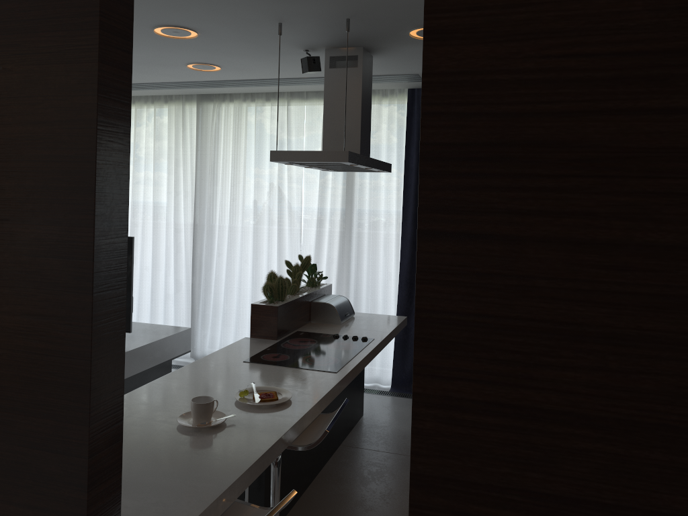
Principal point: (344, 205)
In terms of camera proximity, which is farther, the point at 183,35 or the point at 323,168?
the point at 323,168

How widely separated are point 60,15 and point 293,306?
276 centimetres

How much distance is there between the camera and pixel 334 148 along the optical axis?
3713 millimetres

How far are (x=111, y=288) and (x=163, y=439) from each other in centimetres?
103

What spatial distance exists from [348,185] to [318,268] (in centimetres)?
78

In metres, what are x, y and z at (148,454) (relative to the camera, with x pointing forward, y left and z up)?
(1.93, 0.64, -0.81)

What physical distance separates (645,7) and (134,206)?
557 centimetres

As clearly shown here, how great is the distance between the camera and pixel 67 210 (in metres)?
1.22

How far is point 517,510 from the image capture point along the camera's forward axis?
3.14 feet

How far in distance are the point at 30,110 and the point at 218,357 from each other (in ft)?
6.96

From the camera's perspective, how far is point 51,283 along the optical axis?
4.03 ft

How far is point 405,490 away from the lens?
3.29 m

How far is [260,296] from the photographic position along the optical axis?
18.0ft

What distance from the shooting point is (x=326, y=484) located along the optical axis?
334cm

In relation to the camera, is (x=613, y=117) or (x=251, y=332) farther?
(x=251, y=332)

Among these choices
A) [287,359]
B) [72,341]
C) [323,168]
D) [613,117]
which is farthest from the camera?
[323,168]

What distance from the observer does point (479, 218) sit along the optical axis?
976 millimetres

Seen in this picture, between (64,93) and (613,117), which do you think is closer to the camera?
(613,117)

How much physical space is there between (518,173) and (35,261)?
3.22 feet

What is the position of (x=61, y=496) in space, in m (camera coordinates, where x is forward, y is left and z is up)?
(1.22, 0.58, -0.60)

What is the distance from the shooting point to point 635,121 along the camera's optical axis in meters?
0.91

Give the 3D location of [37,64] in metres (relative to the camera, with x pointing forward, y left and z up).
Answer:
(1.24, 0.64, 0.29)

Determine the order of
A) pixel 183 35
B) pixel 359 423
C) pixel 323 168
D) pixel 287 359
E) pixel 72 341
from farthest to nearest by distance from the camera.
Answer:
1. pixel 359 423
2. pixel 323 168
3. pixel 183 35
4. pixel 287 359
5. pixel 72 341
